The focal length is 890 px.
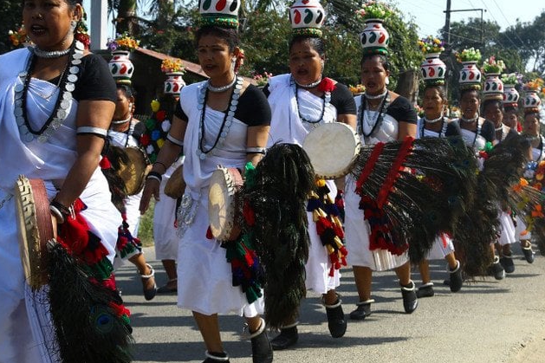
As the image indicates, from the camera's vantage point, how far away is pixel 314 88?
22.6ft

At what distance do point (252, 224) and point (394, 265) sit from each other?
249 cm

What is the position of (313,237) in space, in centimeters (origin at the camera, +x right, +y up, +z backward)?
(31, -42, -669)

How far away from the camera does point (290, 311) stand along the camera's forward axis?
5.38 metres

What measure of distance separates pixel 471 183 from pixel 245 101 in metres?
2.68

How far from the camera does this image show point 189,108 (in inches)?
228

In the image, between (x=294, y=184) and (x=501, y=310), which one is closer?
(x=294, y=184)

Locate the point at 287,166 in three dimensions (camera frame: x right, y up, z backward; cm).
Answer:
(9, 9, -526)

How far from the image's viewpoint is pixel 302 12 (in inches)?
275

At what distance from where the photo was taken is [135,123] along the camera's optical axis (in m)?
9.64

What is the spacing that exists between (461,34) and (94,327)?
6112 centimetres

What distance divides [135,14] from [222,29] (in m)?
21.1

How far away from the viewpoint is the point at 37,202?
3659mm

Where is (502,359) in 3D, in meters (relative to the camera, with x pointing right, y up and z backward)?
(1.65, -1.27, -6.41)

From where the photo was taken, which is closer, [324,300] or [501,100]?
[324,300]

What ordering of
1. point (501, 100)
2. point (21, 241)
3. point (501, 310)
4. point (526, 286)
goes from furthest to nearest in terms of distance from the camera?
point (501, 100), point (526, 286), point (501, 310), point (21, 241)

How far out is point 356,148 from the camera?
6330mm

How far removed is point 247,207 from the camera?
207 inches

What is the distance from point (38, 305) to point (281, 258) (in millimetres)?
1800

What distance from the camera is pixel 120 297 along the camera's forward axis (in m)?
3.82

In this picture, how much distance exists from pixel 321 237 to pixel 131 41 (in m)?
5.71

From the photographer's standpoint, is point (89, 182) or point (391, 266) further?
point (391, 266)

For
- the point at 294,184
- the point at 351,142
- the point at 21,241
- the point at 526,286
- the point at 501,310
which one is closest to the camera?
the point at 21,241
